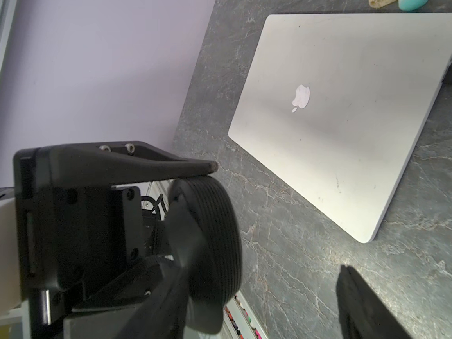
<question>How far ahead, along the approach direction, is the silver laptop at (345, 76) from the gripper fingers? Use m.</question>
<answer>0.238 m</answer>
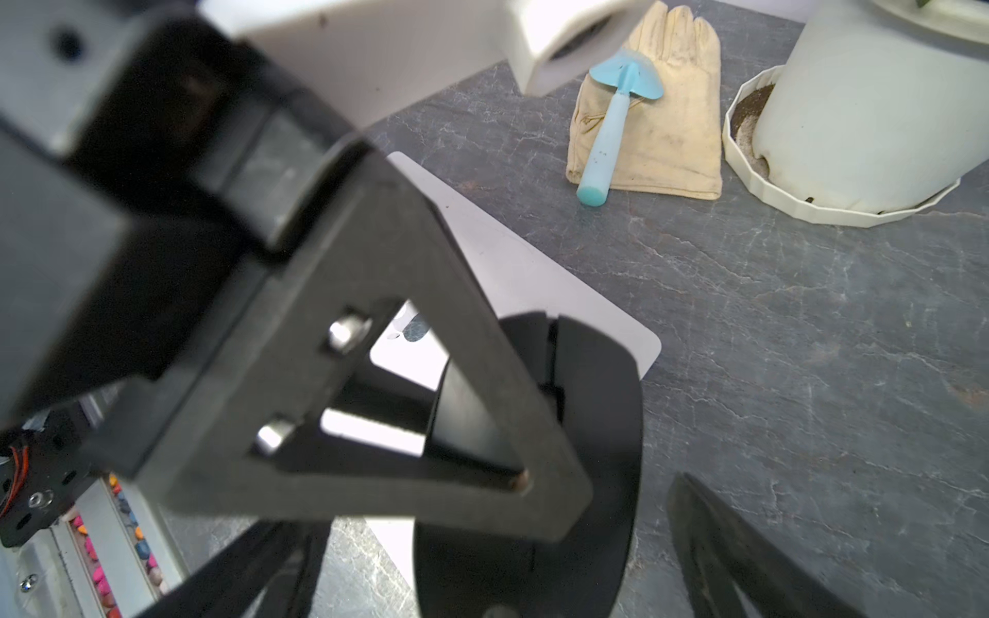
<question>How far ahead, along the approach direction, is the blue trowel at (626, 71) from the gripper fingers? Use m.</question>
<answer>0.327 m</answer>
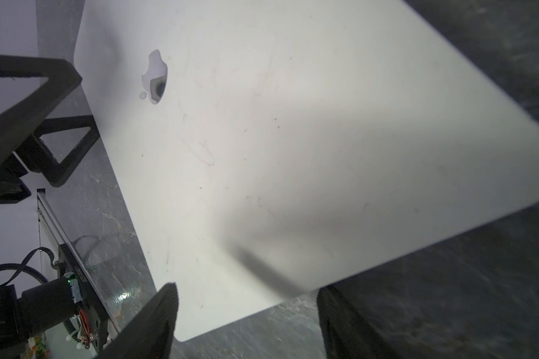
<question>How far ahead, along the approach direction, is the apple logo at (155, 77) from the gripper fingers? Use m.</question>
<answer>0.094 m</answer>
